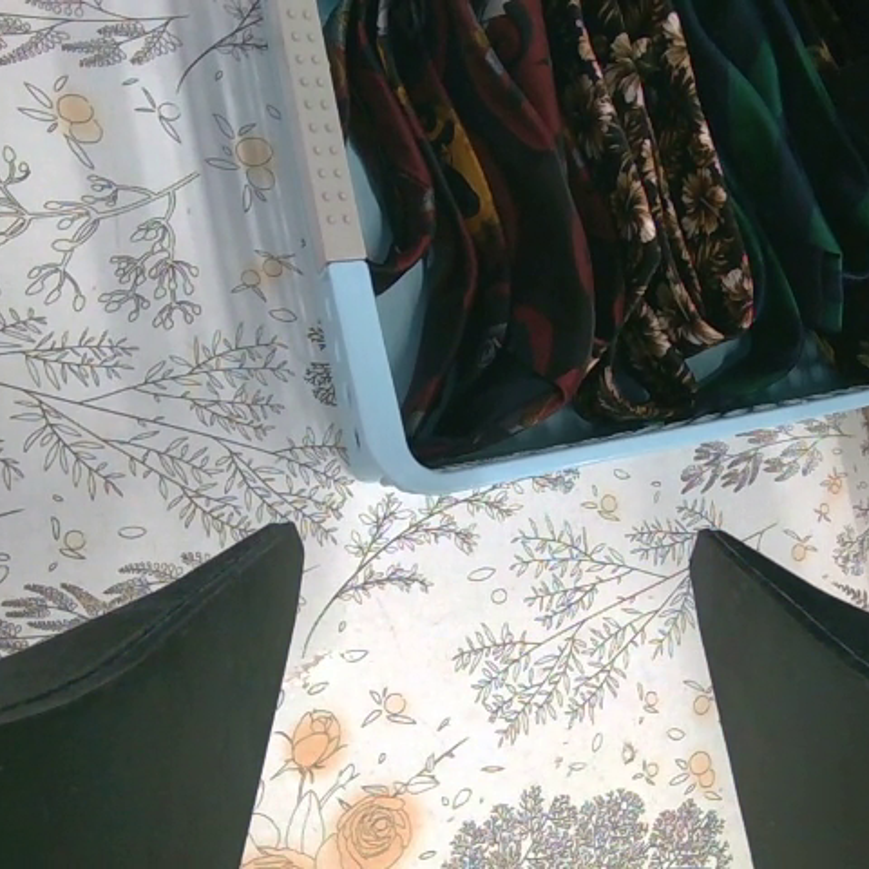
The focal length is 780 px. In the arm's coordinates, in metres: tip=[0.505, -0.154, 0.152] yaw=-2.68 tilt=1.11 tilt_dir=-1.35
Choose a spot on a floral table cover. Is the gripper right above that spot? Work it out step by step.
Floral table cover: at (40, 397)
Where the gripper would land: (329, 560)
Offset right in the image: about -0.093 m
Offset up in the image: about 0.049 m
Image right, in the arm's axes = (cos(yaw), sin(yaw)) = (cos(-2.68), sin(-2.68)) = (-0.895, -0.445)
Image up, in the arm's axes = (-sin(yaw), cos(yaw)) = (0.445, -0.895)
Move = offset right * image right + offset up * image up = -0.093 * (-0.895, -0.445) + 0.049 * (0.445, -0.895) = (0.105, -0.002) m
Goal = tip + move = (0.505, -0.154) + (0.105, -0.002) = (0.610, -0.156) m
Distance to move = sqrt(0.105^2 + (-0.002)^2) = 0.105 m
Lined up (within 0.02 m)? 0.105 >= 0.02, so no
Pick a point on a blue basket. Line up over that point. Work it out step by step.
Blue basket: at (375, 324)
Where the gripper would land: (329, 560)
Offset right in the image: about -0.010 m, after correcting for the viewing angle (in raw pixels, the point is right of the landing spot)
Offset up in the image: about 0.059 m
Image right, in the arm's axes = (cos(yaw), sin(yaw)) = (cos(-2.68), sin(-2.68)) = (-0.895, -0.445)
Image up, in the arm's axes = (-sin(yaw), cos(yaw)) = (0.445, -0.895)
Move = offset right * image right + offset up * image up = -0.010 * (-0.895, -0.445) + 0.059 * (0.445, -0.895) = (0.035, -0.048) m
Goal = tip + move = (0.505, -0.154) + (0.035, -0.048) = (0.540, -0.202) m
Distance to move = sqrt(0.035^2 + (-0.048)^2) = 0.059 m
Lined up before moving (within 0.02 m)? 0.059 >= 0.02, so no
